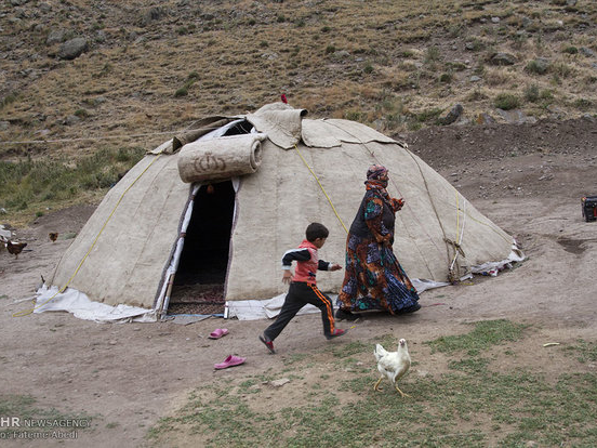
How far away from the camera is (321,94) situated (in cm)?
2290

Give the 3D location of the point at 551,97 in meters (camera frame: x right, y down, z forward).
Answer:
(7.85, -3.92, 17.03)

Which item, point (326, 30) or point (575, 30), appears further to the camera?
point (326, 30)

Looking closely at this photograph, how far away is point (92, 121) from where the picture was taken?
2467cm

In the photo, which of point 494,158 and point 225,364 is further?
point 494,158

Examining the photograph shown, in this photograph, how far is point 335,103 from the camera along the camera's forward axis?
21.8 meters

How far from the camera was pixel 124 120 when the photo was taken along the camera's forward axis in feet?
78.9

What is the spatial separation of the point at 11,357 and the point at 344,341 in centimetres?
303

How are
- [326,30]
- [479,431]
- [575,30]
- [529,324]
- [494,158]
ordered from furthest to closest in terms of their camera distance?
[326,30] → [575,30] → [494,158] → [529,324] → [479,431]

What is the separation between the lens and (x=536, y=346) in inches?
153

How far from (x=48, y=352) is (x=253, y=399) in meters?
2.49

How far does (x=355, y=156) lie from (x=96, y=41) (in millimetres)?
30332

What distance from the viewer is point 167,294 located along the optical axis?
5.88 m

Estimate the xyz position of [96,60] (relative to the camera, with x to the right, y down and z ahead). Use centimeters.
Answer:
(-1116, -907, 3063)

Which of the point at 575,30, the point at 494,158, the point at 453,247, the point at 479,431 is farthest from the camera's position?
the point at 575,30

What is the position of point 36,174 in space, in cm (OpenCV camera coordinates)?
(-874, -164, 1848)

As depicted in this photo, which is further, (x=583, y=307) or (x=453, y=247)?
(x=453, y=247)

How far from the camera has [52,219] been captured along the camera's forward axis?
14.3 m

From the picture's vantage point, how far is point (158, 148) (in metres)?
7.43

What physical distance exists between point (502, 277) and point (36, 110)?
25.7m

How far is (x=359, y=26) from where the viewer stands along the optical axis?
94.9ft

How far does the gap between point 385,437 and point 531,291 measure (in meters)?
3.09

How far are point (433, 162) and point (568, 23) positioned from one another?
47.3 ft
